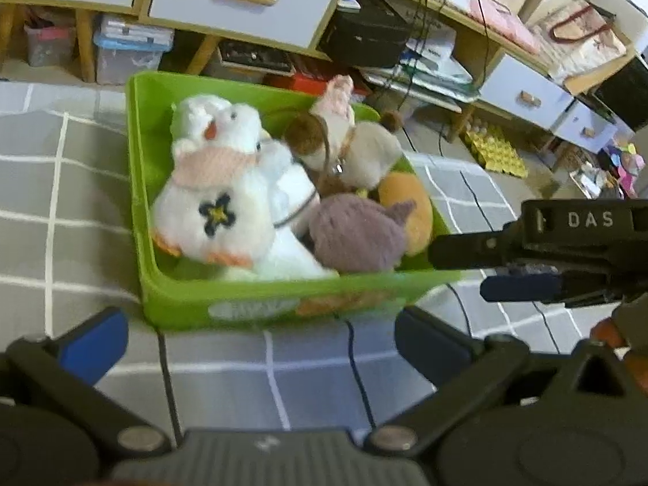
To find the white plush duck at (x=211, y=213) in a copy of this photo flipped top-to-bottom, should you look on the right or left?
left

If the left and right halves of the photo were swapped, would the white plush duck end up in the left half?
no

